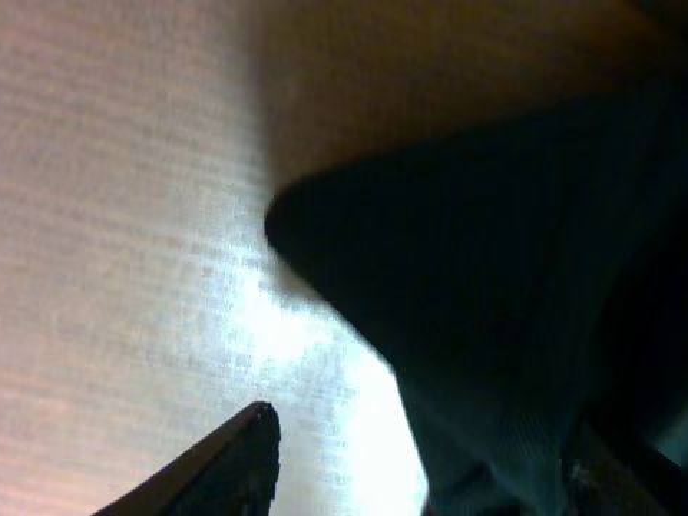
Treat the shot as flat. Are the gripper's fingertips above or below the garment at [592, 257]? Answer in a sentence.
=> In the shot, the gripper's fingertips are below the garment at [592, 257].
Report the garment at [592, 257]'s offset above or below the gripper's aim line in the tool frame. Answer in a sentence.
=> That's 2.2 centimeters up, gripper frame.
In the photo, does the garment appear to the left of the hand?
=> no
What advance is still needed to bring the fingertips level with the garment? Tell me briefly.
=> 3.3 centimeters from the fingertips.
